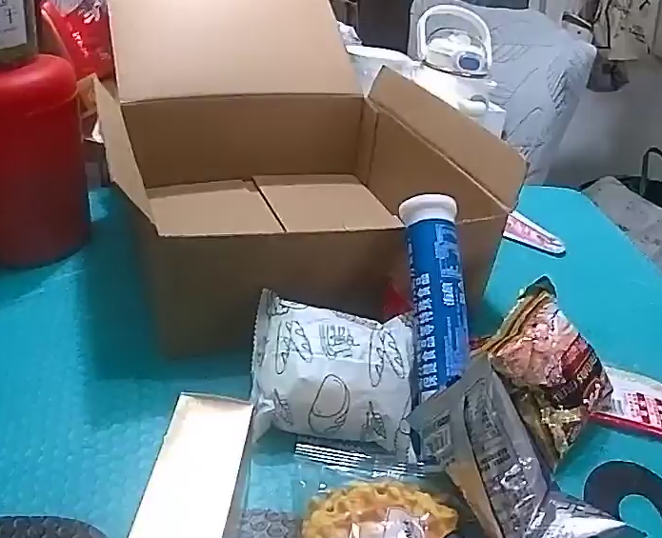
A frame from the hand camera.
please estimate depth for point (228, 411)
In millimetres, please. around 252 mm
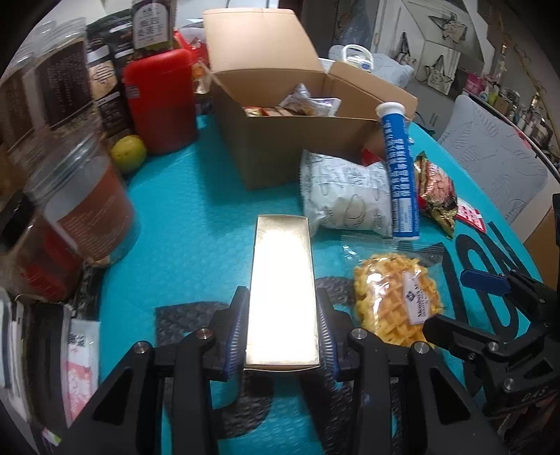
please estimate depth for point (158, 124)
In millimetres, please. around 231 mm
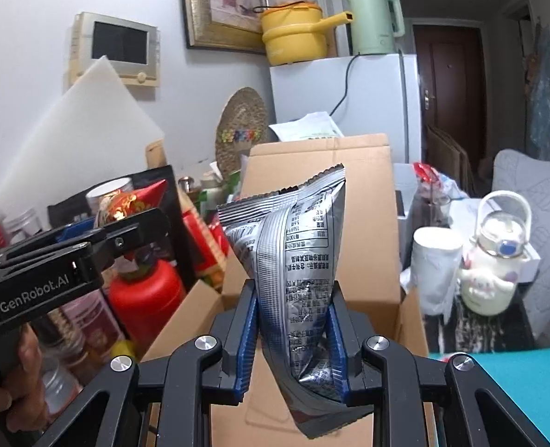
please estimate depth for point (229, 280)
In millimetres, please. around 379 mm
